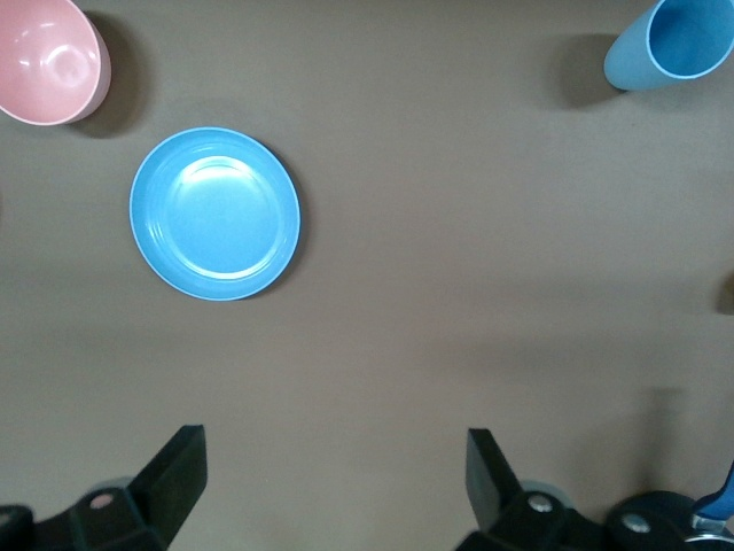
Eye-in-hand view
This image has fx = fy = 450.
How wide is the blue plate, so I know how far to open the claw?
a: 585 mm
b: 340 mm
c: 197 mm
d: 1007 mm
c: 197 mm
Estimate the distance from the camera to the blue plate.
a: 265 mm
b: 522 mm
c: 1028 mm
b: 522 mm
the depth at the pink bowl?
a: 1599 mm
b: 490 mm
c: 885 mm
b: 490 mm
